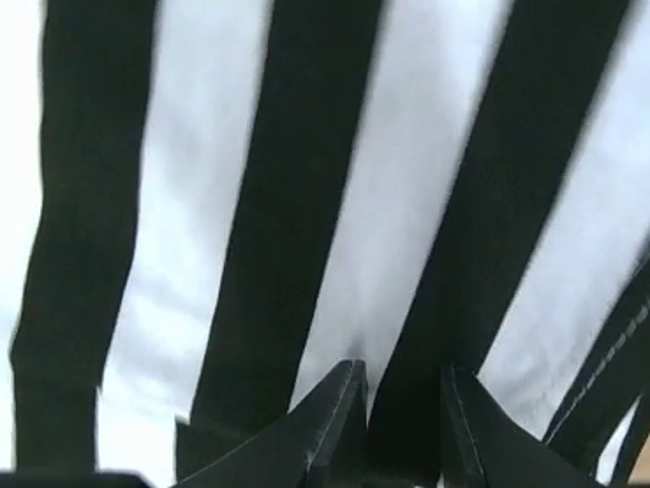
- i need the depth for the surface at [155, 23]
- Depth: 134 mm.
- Depth of the surface at [157, 393] from the viewer?
- Roughly 159 mm.
- how far away is the surface at [81, 251] from the camera in this shot
- 151 mm, roughly.
